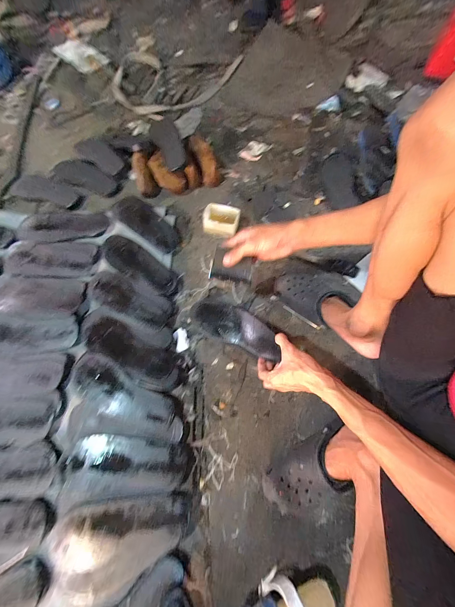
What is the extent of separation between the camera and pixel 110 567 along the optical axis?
0.400m

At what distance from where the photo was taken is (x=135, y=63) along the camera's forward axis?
0.978 meters

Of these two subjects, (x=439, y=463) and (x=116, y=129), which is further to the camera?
(x=116, y=129)

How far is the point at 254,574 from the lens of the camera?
1.369 ft

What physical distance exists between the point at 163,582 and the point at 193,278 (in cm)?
61.1

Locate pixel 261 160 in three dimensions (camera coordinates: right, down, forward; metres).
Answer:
(0.120, -0.498, 0.800)

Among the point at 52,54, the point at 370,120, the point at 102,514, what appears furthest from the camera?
the point at 52,54

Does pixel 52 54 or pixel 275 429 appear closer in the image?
pixel 275 429

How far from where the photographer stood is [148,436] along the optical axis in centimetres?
45.3

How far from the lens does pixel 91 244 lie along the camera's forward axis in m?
0.662

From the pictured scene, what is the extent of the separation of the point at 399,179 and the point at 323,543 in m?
0.621

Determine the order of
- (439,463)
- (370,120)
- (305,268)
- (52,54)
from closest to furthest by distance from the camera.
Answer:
(439,463), (305,268), (370,120), (52,54)

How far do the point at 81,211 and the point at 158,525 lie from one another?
32.21 inches

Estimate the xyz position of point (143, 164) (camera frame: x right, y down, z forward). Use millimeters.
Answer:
(-253, -420, 694)

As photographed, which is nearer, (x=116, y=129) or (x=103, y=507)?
(x=103, y=507)

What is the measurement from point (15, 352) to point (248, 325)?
54.7 cm

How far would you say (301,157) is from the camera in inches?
30.14

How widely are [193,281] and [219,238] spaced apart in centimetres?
15.8

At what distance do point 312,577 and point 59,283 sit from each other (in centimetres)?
83.3

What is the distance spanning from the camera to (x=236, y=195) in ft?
2.439

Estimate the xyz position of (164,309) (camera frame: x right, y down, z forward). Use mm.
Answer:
(-163, 15, 589)

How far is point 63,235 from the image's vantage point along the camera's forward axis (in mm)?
675

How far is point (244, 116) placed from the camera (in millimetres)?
873
